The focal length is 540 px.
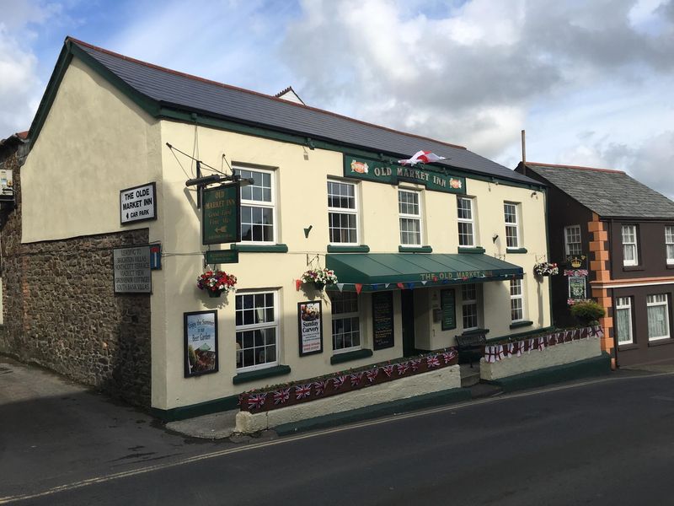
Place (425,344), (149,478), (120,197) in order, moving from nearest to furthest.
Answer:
(149,478), (120,197), (425,344)

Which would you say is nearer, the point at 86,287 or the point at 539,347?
the point at 86,287

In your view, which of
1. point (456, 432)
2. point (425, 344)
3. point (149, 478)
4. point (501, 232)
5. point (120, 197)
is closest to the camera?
point (149, 478)

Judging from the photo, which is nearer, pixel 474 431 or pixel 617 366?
pixel 474 431

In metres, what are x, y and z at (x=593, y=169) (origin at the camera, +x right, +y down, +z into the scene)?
(12.07, -3.90, 25.59)

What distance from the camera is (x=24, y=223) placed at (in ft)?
48.3

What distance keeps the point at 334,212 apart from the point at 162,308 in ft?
16.7

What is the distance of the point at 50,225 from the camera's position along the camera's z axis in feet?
44.1

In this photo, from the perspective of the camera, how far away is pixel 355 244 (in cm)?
1377

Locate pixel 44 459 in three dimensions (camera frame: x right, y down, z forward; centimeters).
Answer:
(-425, 299, 790)

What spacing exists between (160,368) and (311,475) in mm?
4273

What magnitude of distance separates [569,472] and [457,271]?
773 cm

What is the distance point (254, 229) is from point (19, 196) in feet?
25.3

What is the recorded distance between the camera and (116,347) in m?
11.3

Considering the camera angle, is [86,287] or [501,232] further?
[501,232]

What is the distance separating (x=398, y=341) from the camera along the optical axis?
583 inches

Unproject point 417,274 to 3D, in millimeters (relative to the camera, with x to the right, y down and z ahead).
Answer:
(1943, 519, 13141)

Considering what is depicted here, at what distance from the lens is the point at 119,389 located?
11.2 metres

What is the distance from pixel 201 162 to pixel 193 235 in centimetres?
144

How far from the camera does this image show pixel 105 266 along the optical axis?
1161cm

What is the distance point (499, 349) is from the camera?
14.6 meters

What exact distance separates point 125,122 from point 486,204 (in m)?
11.7

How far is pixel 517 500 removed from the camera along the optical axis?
604cm
